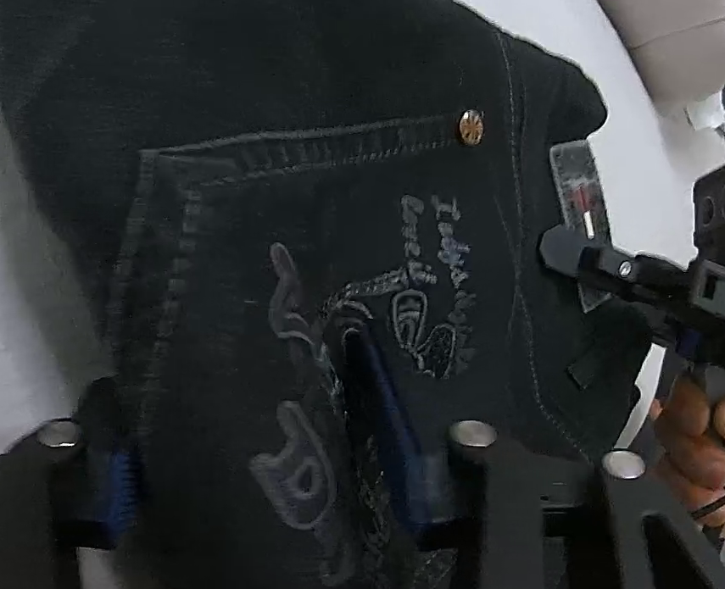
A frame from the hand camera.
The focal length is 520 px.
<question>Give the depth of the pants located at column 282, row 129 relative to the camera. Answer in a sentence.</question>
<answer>The estimated depth of the pants located at column 282, row 129 from the camera is 11.4 cm.</answer>
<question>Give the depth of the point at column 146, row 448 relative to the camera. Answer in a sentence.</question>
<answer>The estimated depth of the point at column 146, row 448 from the camera is 8.1 cm.</answer>
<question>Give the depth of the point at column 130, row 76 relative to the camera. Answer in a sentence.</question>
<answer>The estimated depth of the point at column 130, row 76 from the camera is 8.8 cm.</answer>
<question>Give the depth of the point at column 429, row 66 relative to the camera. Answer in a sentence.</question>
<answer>The estimated depth of the point at column 429, row 66 from the camera is 16.0 cm.</answer>
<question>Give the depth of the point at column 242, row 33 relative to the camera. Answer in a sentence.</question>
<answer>The estimated depth of the point at column 242, row 33 from the camera is 10.7 cm.</answer>
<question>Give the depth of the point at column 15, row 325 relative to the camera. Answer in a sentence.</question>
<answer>The estimated depth of the point at column 15, row 325 from the camera is 9.7 cm.</answer>
